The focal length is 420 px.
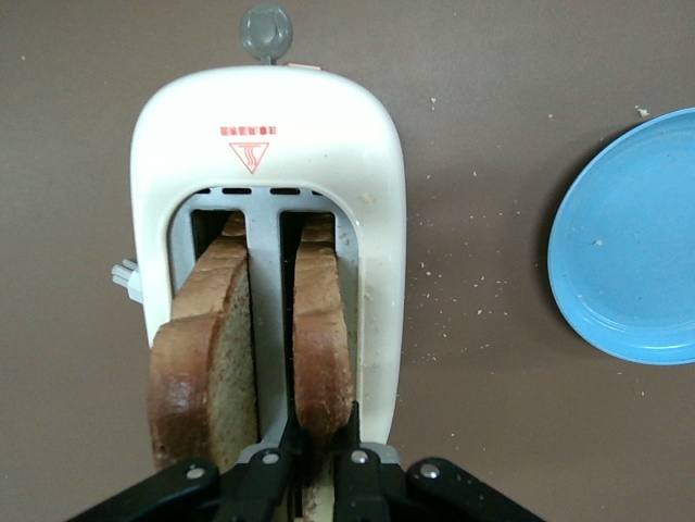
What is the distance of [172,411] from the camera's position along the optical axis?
13.5 cm

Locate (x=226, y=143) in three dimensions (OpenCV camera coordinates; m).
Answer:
(-0.053, -0.052, 0.177)

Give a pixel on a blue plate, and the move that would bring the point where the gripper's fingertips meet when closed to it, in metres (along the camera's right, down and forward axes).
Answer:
(630, 238), offset (0.231, -0.084, 0.166)

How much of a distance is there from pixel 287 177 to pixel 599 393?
0.356 m

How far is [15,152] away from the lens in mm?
347

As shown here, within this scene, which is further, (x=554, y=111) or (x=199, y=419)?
(x=554, y=111)

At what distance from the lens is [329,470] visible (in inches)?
5.58

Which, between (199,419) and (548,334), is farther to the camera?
(548,334)

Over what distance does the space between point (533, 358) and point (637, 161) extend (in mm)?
179

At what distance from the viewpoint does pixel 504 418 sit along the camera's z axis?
1.286 ft

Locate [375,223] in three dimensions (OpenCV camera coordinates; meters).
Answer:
(0.011, -0.018, 0.185)

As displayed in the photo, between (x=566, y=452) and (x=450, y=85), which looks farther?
(x=566, y=452)

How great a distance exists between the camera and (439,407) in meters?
0.393

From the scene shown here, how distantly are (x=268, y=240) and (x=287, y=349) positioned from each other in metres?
0.056

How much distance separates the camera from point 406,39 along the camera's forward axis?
30.6cm

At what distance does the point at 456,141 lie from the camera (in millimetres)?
325

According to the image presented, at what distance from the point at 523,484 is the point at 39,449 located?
496 mm

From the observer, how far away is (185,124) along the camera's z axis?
177 millimetres
